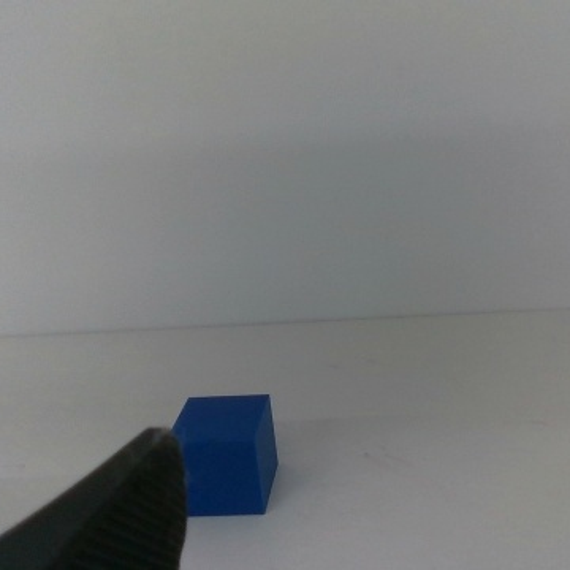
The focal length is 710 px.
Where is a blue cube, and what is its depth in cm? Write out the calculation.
Location: (228, 453)
Edges: (222, 395), (230, 515)
Size in pixels = sqrt((230 - 222)^2 + (515 - 395)^2) = 120 px
Real size: about 7.0 cm
Distance from the camera = focal length * real size / size in pixels = 710 * 7.0 / 120 = 41.4 cm
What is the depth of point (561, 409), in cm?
49.9
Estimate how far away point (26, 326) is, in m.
0.695
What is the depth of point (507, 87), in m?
0.597
